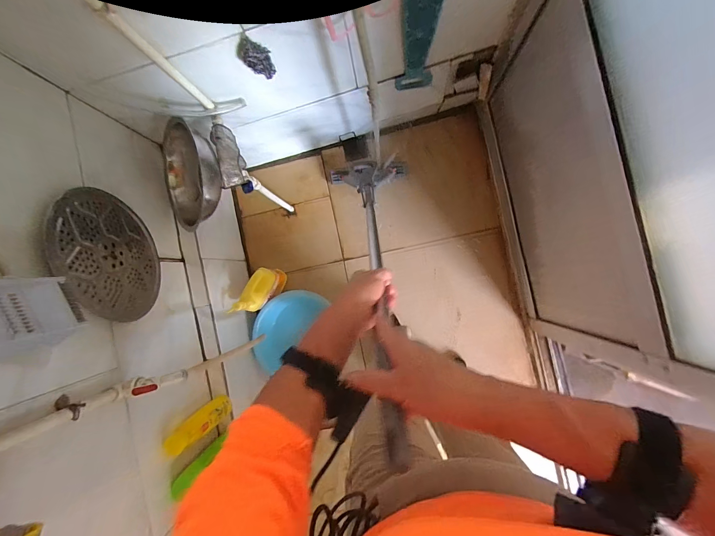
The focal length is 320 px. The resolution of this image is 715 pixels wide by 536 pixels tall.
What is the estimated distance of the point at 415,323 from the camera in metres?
1.20

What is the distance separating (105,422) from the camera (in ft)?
1.98

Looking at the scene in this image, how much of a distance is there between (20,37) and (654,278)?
1.23m

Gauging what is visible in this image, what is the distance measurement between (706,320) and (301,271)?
1053 mm

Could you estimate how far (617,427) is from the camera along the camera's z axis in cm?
21.3

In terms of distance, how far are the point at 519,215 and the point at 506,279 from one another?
0.812ft

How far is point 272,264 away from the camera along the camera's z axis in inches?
50.80

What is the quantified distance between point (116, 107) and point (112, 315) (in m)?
0.55

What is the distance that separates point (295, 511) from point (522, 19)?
1.03 m

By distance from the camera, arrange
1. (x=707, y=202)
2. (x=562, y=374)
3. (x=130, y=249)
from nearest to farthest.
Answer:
(x=707, y=202)
(x=130, y=249)
(x=562, y=374)

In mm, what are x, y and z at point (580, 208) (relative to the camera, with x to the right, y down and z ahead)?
(499, -134, 723)

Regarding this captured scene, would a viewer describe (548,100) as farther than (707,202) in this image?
Yes

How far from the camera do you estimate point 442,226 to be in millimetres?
1144

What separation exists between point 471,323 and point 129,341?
100.4 cm

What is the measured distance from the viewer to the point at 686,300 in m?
0.52

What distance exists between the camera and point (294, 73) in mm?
872

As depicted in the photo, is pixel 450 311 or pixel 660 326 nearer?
pixel 660 326

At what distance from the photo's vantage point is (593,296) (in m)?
0.74

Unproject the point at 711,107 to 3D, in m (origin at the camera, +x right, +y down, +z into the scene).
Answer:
(0.490, -0.223, 0.447)

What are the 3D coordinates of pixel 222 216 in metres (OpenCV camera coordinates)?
(-0.469, -0.178, 1.125)

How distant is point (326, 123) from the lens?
1.09 metres

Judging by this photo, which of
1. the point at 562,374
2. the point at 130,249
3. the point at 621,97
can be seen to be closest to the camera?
the point at 621,97

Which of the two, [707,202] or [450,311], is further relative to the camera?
[450,311]
